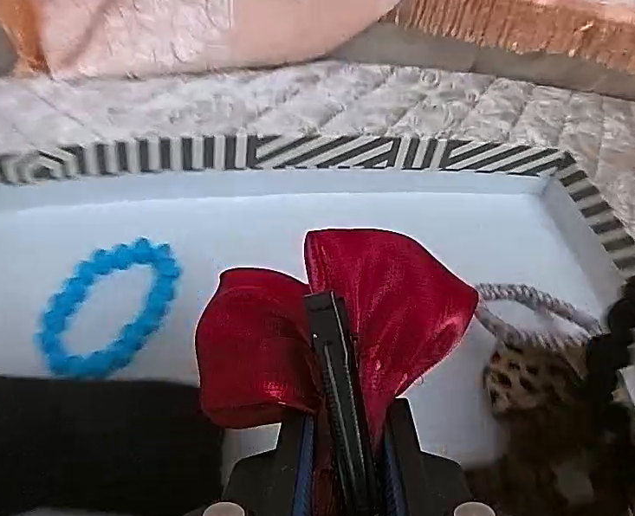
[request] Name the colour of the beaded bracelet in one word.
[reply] Blue
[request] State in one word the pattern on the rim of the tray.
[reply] Striped
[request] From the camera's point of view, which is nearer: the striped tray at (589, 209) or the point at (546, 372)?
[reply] The point at (546, 372)
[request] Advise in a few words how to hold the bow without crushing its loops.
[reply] Grip it by the clip
